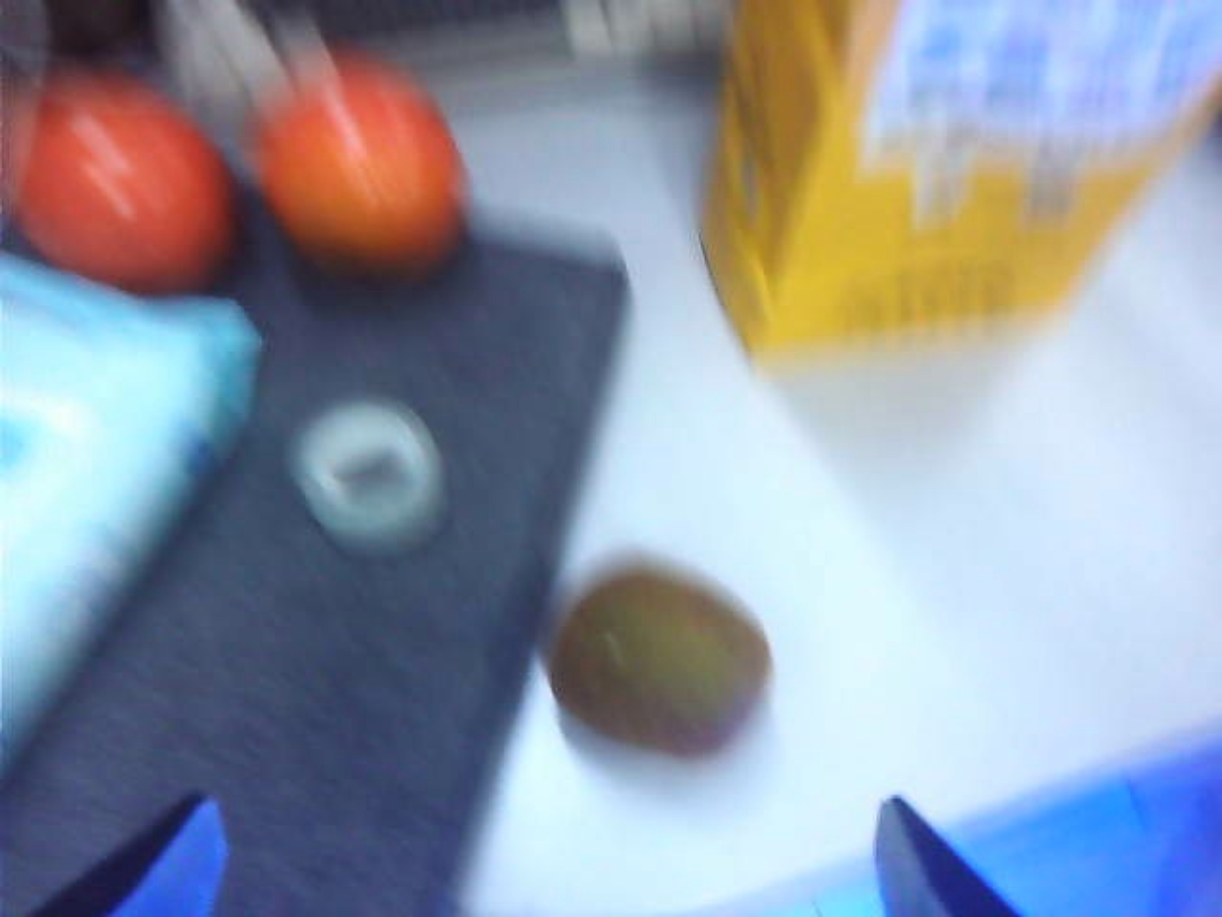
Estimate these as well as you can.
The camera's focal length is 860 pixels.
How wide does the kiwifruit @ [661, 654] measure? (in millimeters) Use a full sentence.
The width of the kiwifruit @ [661, 654] is 65 millimeters.
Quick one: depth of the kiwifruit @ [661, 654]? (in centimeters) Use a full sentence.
Seen from the camera, the kiwifruit @ [661, 654] lies at a depth of 25.5 centimeters.
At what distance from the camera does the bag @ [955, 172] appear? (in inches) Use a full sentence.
The distance from the camera to the bag @ [955, 172] is 11.9 inches.
